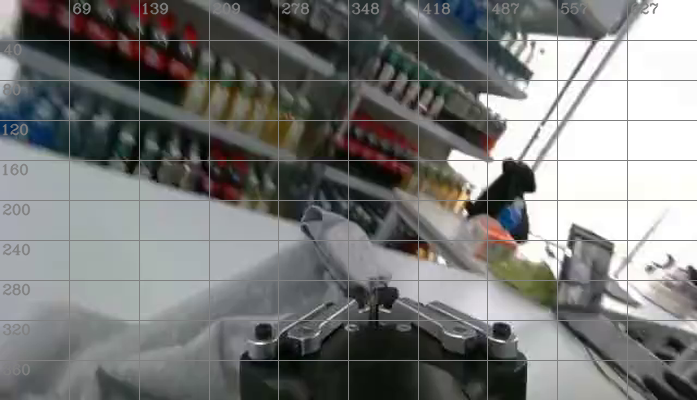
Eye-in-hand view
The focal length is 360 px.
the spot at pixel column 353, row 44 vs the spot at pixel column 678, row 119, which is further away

The spot at pixel column 678, row 119

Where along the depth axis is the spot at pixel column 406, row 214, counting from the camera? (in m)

~1.39 meters

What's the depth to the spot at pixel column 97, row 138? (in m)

~1.11 meters

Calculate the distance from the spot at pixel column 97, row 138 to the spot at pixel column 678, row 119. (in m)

~3.49 meters

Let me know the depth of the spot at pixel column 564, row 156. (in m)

~2.93 meters

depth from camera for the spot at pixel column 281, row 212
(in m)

~1.40 meters

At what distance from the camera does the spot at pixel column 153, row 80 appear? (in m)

~1.14 meters

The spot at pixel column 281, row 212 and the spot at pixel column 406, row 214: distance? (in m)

~0.48 meters

